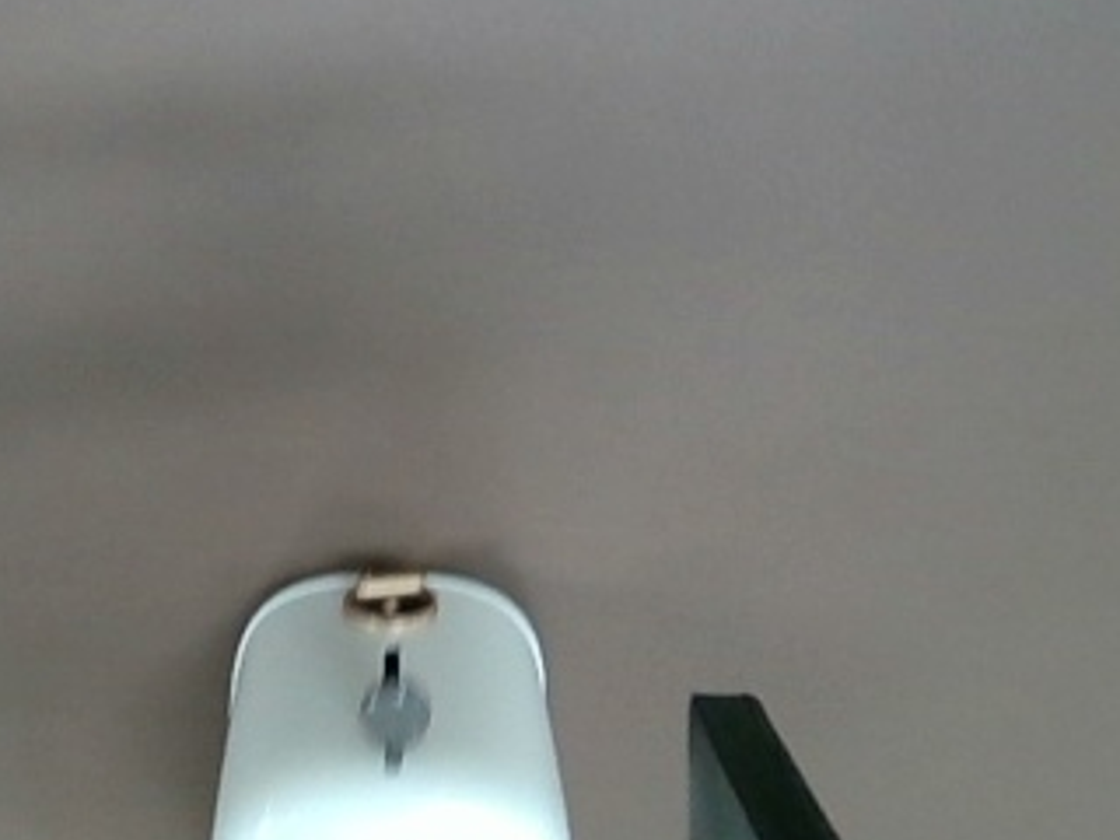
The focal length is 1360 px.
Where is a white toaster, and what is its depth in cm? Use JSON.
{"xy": [390, 820], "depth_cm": 45.4}
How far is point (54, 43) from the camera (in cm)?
55.0
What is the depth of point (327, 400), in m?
0.58
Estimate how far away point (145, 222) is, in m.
0.57
